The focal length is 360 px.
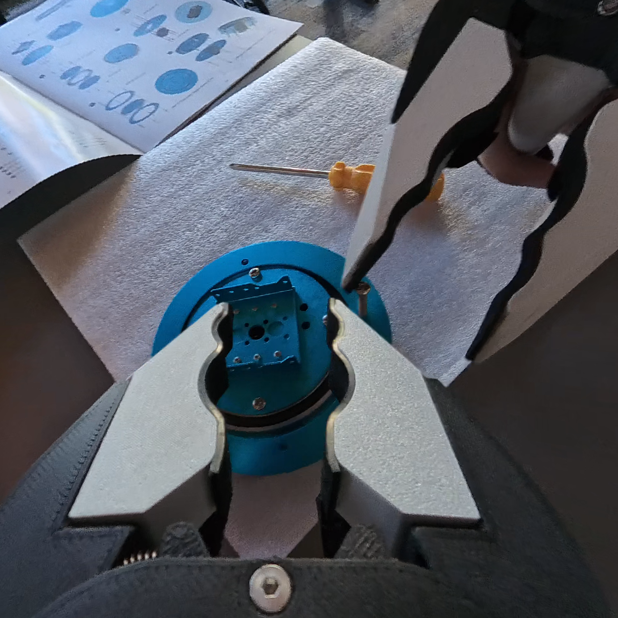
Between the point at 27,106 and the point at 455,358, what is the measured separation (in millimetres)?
388

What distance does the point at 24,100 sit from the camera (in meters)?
0.31

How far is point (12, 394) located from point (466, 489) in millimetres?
236

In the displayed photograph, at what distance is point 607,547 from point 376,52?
1.89 m

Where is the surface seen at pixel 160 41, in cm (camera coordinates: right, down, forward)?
(-15.0, -26.3, 37.1)

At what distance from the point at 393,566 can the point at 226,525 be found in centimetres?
12.7

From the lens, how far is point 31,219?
0.26 metres

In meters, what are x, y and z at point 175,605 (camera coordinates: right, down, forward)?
(-0.018, 0.040, 0.044)

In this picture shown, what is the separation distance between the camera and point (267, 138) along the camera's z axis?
0.28m

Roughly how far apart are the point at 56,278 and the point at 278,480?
196 mm

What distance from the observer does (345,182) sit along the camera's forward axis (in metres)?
0.24

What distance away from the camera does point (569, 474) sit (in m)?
0.16

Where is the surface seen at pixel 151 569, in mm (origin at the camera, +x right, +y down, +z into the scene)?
(-23, 38, 48)

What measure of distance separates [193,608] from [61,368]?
0.662 ft

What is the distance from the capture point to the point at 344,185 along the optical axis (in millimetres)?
242

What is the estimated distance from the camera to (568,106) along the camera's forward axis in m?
0.15

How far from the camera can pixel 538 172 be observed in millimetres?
180

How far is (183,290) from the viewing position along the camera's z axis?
19.7 cm
